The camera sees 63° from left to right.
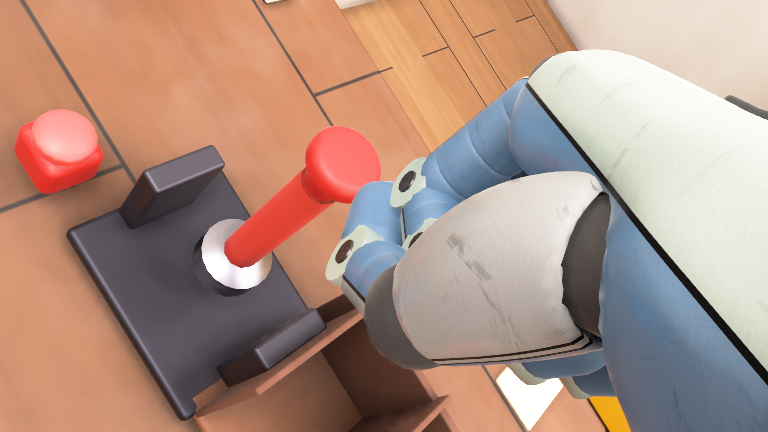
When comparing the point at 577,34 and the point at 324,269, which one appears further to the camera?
the point at 577,34

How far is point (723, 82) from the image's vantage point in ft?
6.56

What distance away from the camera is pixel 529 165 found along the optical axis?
0.10 meters

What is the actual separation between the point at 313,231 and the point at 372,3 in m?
1.48

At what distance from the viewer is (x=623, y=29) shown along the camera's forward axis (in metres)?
2.14

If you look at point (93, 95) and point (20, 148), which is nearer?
point (20, 148)

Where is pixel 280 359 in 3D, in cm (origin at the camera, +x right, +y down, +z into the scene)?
(-4.3, 6.0, 26.1)

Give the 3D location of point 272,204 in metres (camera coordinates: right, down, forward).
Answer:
(-0.040, -0.004, 0.227)

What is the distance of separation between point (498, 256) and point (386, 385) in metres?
0.23

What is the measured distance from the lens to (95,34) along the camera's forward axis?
1.070 feet

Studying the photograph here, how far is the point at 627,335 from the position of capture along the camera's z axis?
0.07 m

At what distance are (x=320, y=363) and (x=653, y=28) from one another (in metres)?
2.10

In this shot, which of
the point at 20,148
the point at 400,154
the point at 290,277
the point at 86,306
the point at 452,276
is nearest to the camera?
the point at 452,276

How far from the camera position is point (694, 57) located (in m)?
2.03

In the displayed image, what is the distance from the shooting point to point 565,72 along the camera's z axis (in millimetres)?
103

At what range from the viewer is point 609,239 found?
7.1cm

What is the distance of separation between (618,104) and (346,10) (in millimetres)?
1652

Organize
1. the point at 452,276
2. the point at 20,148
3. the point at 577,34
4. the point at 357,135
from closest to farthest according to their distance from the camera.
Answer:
the point at 452,276 → the point at 357,135 → the point at 20,148 → the point at 577,34

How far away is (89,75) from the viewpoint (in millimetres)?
316

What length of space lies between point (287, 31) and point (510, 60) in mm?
1700

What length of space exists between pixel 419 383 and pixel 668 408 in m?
0.23

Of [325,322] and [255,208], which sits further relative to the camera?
[255,208]

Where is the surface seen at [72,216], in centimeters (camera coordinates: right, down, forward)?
(-14.2, 0.0, 28.6)
